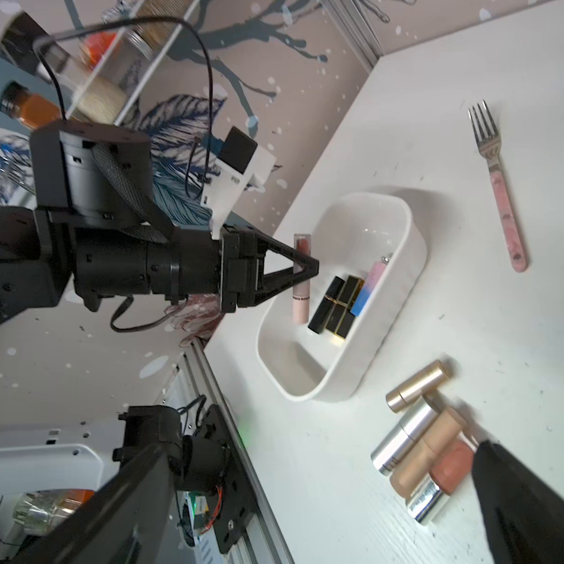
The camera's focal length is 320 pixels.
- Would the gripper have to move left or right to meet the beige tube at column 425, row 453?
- right
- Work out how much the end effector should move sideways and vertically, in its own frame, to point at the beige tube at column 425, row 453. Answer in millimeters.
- 87 millimeters to the right and 157 millimeters down
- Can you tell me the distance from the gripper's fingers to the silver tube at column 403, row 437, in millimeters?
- 221 millimeters
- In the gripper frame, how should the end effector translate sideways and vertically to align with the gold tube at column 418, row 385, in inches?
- 3.5 inches to the right and 5.1 inches down
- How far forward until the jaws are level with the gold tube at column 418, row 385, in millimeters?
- 165 millimeters
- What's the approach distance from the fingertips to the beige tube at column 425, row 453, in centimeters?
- 11.8 centimeters
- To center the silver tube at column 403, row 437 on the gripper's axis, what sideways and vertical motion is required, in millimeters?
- 72 millimeters to the right and 160 millimeters down
